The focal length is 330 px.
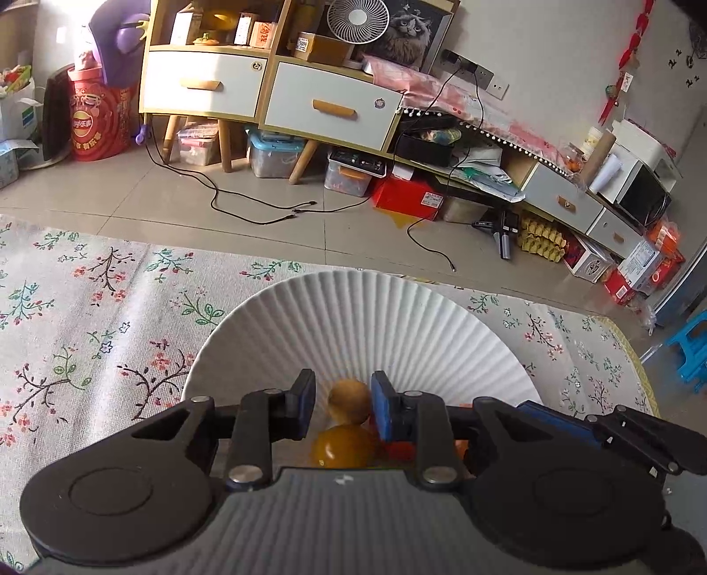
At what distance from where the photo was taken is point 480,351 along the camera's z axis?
0.21 metres

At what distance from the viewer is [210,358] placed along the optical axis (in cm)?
14.0

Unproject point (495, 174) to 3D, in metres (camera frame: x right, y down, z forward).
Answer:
(0.522, -0.442, 0.986)

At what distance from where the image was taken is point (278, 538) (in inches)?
1.69

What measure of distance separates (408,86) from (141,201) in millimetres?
811

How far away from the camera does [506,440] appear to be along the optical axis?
0.225ft

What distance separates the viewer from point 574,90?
0.93m

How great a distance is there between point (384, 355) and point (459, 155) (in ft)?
3.20

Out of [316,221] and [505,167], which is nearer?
[316,221]

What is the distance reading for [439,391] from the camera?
0.20m

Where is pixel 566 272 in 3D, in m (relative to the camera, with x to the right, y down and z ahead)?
(1.050, -0.142, 1.286)

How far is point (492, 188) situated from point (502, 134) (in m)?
0.19

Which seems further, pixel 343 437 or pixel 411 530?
pixel 343 437

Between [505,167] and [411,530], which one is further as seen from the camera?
[505,167]

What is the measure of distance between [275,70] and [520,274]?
3.467 feet

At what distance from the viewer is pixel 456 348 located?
209mm

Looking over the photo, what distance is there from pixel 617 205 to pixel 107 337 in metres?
1.66

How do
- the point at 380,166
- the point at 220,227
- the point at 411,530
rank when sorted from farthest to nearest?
the point at 380,166 → the point at 220,227 → the point at 411,530

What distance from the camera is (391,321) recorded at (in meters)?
0.21

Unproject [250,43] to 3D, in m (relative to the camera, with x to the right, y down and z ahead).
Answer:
(-0.276, -0.774, 0.729)

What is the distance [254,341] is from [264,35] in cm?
98.5

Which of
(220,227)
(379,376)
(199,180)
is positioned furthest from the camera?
(199,180)

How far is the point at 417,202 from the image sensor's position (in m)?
1.06
